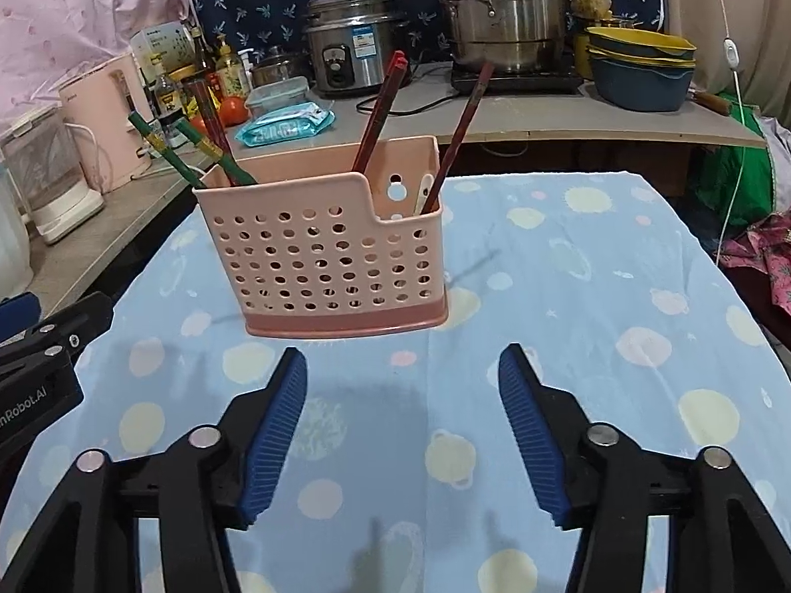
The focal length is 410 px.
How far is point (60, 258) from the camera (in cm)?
46.3
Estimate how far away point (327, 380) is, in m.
0.305
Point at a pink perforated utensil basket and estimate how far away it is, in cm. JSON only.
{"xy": [324, 249], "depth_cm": 30.0}
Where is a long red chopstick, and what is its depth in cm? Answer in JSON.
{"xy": [486, 69], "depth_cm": 28.8}
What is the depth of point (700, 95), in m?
0.695
